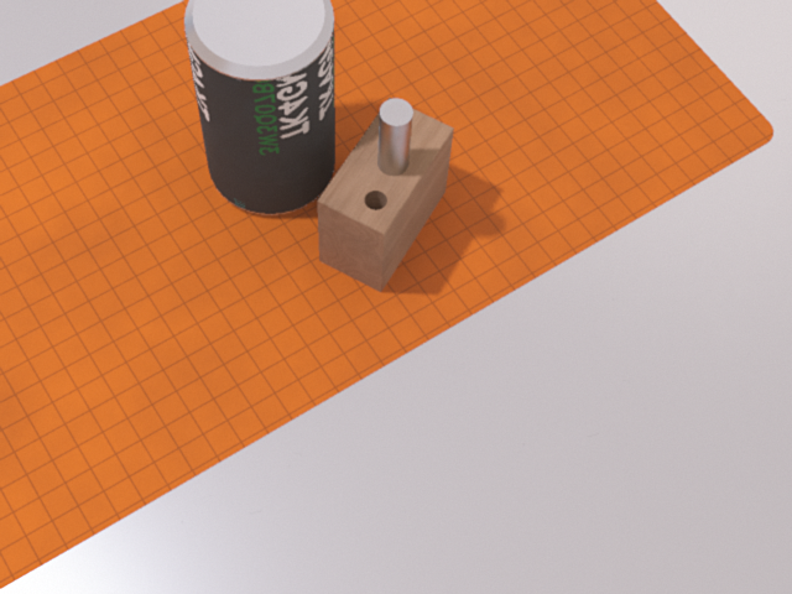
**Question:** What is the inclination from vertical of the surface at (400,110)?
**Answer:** 90 degrees

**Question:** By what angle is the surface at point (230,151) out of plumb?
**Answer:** 0 degrees

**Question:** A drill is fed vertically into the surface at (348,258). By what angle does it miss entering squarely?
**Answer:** 90 degrees

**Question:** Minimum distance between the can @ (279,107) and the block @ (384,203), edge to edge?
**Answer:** 1.7 centimetres

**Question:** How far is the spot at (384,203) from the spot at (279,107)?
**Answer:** 7.0 centimetres

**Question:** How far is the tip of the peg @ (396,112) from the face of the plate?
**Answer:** 4.1 centimetres

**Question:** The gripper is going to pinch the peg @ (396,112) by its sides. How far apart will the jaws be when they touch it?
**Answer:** 1.5 centimetres

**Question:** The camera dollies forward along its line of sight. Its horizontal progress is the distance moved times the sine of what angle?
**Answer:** 27 degrees

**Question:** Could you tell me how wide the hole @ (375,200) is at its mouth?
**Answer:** 1.1 centimetres

